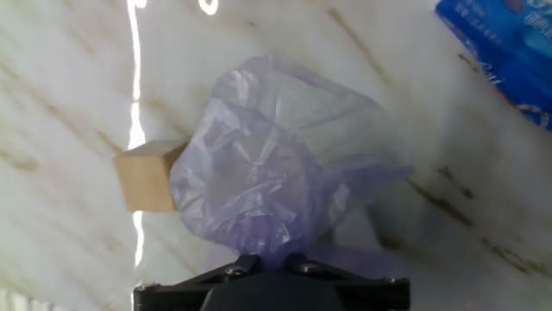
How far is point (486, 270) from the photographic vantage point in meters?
0.38

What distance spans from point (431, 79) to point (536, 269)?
20.6 cm

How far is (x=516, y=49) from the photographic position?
277mm

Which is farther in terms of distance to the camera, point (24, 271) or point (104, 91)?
point (24, 271)

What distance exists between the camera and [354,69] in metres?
0.35

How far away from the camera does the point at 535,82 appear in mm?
285

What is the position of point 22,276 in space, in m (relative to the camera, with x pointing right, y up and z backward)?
(-0.370, -0.180, -0.564)

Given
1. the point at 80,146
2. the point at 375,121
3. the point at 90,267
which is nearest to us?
the point at 375,121

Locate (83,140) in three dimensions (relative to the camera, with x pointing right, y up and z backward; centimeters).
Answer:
(-22.9, 1.4, -45.9)

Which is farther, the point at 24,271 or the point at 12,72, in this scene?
the point at 24,271

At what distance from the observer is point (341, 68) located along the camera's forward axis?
0.35m

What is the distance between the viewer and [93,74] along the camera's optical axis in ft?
1.40

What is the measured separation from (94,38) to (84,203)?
0.675 feet

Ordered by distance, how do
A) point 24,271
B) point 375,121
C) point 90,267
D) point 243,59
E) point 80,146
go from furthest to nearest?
1. point 24,271
2. point 90,267
3. point 80,146
4. point 243,59
5. point 375,121

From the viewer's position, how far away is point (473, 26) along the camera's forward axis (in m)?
0.28

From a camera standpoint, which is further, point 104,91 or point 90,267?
point 90,267

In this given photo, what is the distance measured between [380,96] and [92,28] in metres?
0.30

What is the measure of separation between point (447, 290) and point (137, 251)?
1.187 ft

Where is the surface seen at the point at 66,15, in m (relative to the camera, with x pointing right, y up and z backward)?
(-0.222, 0.143, -0.411)

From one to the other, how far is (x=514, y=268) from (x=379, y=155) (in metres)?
0.17

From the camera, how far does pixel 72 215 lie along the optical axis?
1.647ft

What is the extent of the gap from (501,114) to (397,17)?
4.73 inches

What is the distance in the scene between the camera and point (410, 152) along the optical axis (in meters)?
0.36
